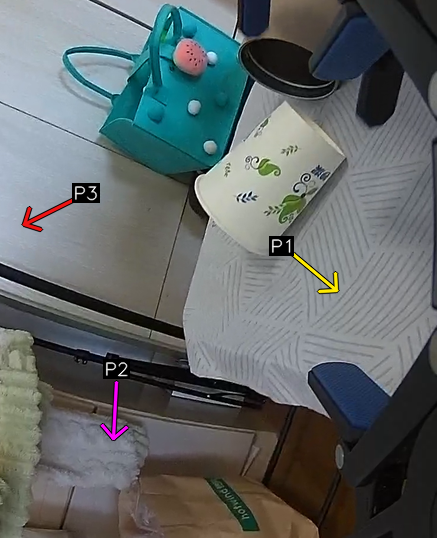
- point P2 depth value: 0.802m.
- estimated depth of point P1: 0.235m.
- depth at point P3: 0.775m.
